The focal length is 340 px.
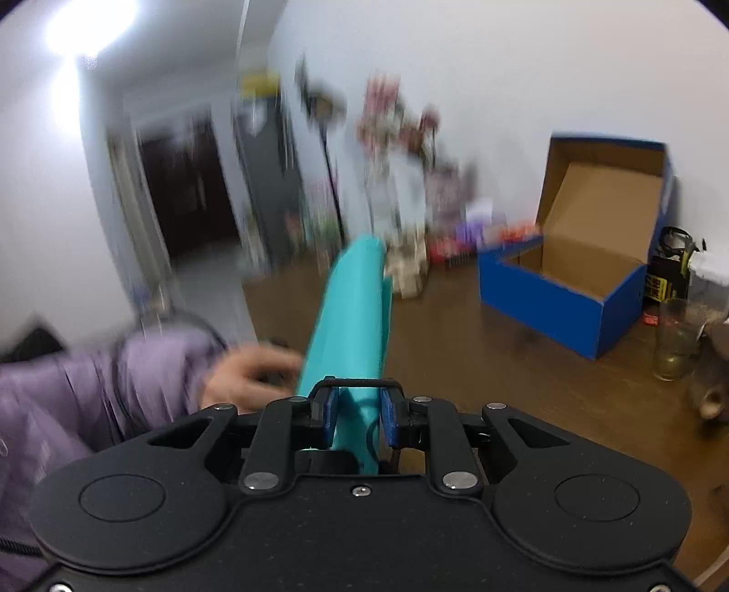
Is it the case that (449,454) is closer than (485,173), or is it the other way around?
(449,454)

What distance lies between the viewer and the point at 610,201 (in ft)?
1.770

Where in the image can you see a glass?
[675, 339]

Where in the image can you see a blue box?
(574, 292)

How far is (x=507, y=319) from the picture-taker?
0.567m

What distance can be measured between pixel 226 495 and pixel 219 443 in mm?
21

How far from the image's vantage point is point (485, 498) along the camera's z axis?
5.1 cm

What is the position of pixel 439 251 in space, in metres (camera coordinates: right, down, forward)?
(0.202, -0.125, 0.818)

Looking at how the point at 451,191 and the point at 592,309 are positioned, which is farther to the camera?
the point at 451,191

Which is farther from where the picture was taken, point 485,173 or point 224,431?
point 485,173

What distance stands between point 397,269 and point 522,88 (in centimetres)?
60.6

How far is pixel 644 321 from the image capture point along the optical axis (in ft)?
1.498

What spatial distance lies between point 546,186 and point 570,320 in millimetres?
369

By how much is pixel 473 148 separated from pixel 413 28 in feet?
1.812

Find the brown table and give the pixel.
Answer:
(456, 346)

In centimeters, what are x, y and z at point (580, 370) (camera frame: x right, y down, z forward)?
(32.4, 10.0, 41.2)

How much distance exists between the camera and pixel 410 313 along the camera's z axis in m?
0.645

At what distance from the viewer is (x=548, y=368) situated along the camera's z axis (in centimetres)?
43.6

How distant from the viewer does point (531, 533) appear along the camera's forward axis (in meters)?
0.039

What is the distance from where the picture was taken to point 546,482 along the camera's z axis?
50mm
